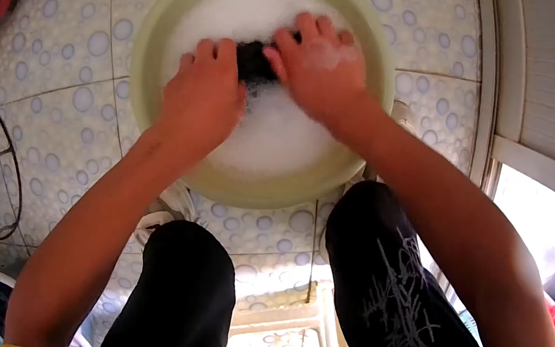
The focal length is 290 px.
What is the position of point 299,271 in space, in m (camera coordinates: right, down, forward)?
(0.040, 0.173, 0.488)

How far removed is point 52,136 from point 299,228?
448 millimetres

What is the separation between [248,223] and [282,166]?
0.468ft

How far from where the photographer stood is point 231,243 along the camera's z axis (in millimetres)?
459

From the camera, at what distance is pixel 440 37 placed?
378 millimetres

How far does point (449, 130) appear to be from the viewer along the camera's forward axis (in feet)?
1.424

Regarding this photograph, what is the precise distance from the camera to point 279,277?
48.8 cm

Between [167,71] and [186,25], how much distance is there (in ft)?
0.198

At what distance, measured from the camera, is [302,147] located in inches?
13.67

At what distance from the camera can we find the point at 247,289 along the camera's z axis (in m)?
0.499

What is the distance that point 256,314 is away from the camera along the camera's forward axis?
1.458 ft

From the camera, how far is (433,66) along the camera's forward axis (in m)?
0.392

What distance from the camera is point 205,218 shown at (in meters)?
0.436

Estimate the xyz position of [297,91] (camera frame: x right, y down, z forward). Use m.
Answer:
(0.022, -0.090, 0.305)

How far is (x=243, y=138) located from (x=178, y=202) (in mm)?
132

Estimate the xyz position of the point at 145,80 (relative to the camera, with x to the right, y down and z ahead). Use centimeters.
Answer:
(-14.5, -10.4, 28.2)

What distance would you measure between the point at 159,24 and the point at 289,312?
0.463 metres
